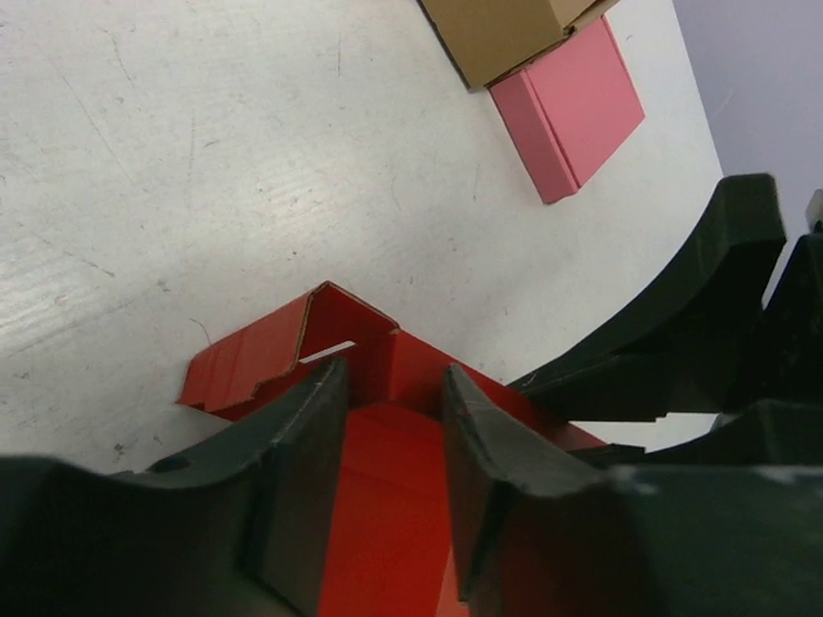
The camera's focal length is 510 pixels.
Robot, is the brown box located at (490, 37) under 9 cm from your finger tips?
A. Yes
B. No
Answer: B
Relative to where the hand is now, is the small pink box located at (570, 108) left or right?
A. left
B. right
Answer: B
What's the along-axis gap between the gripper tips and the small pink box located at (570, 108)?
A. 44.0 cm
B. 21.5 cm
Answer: B
